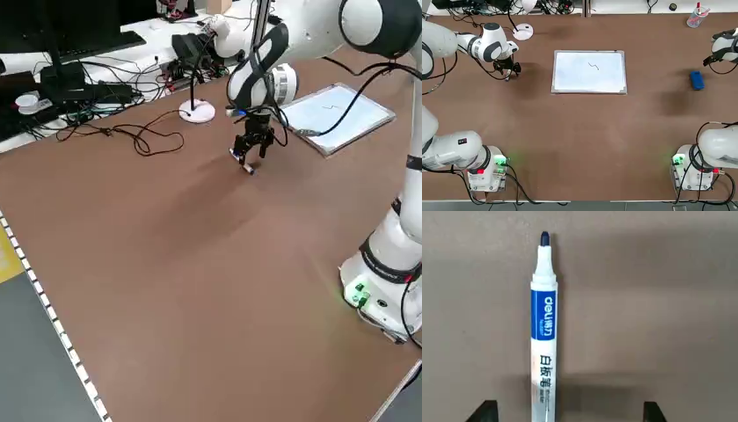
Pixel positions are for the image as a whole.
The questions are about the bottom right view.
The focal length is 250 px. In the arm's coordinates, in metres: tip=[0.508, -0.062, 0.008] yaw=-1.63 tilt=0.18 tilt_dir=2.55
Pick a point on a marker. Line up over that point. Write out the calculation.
Marker: pixel (542, 345)
Where the gripper would land: (574, 396)
Gap right in the picture ~ -0.015 m
Gap up in the picture ~ 0.039 m
Picture right, in the arm's axes = (cos(yaw), sin(yaw)) = (cos(-1.63), sin(-1.63)) = (-0.059, -0.998)
Picture up, in the arm's axes = (-sin(yaw), cos(yaw)) = (0.998, -0.059)
Move = gap right * picture right + gap up * picture up = -0.015 * (-0.059, -0.998) + 0.039 * (0.998, -0.059) = (0.040, 0.013) m
Target = tip + move = (0.508, -0.062) + (0.040, 0.013) = (0.548, -0.049) m
Distance to move = sqrt(0.040**2 + 0.013**2) = 0.042 m
Lined up before moving (within 0.02 m)? 0.042 >= 0.02, so no
